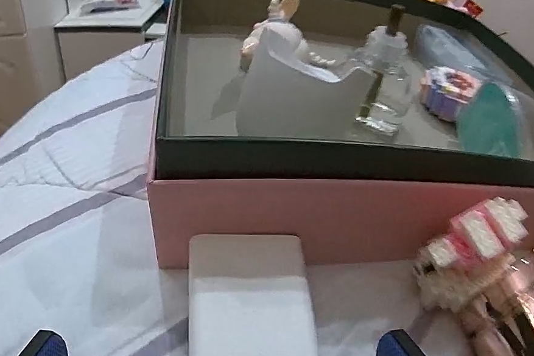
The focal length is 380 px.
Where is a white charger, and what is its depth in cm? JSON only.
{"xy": [248, 311], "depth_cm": 11.0}
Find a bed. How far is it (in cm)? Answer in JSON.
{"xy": [81, 215], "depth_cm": 15.1}
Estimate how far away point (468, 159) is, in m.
0.107
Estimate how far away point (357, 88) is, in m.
0.139
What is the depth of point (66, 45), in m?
1.026
